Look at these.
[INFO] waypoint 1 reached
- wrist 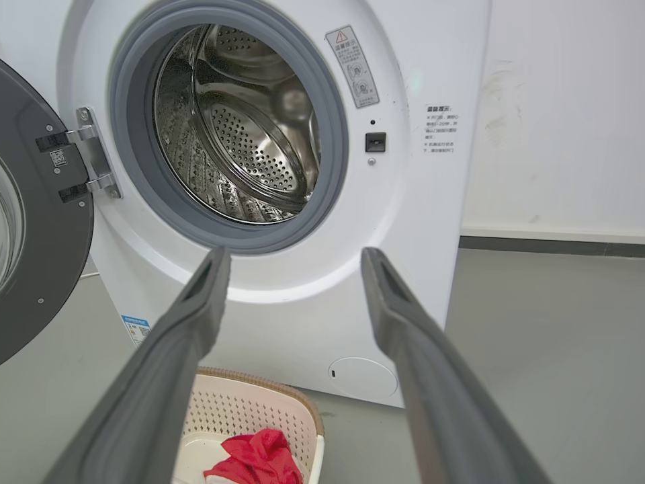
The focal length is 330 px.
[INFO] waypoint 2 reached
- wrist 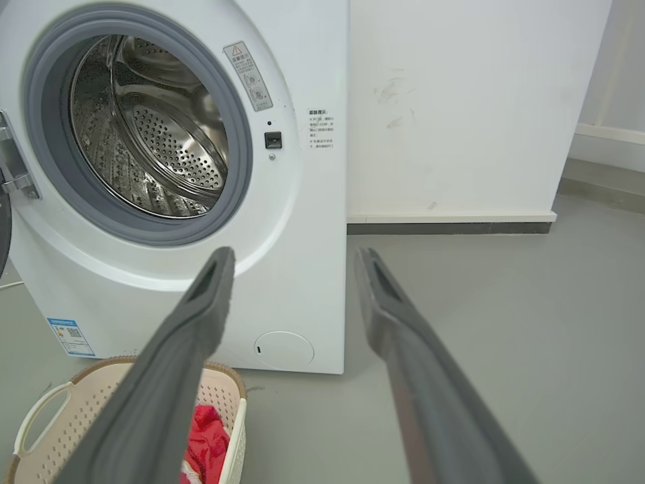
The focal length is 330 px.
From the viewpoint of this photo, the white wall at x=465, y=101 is 37 inches away.
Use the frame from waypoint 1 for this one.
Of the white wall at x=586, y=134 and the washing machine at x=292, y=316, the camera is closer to the washing machine.
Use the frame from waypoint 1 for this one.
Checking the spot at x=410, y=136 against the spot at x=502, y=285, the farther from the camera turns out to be the spot at x=502, y=285.
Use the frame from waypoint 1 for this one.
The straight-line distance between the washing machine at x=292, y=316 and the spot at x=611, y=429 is 22 inches.
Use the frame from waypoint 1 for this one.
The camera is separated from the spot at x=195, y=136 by 32 inches.
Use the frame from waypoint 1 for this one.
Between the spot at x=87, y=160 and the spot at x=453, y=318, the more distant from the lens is the spot at x=453, y=318.
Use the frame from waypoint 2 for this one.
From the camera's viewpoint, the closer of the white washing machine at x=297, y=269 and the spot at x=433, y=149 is the white washing machine at x=297, y=269.
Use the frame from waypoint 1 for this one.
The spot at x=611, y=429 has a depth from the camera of 22 inches.
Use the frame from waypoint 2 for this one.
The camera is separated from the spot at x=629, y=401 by 25 inches.
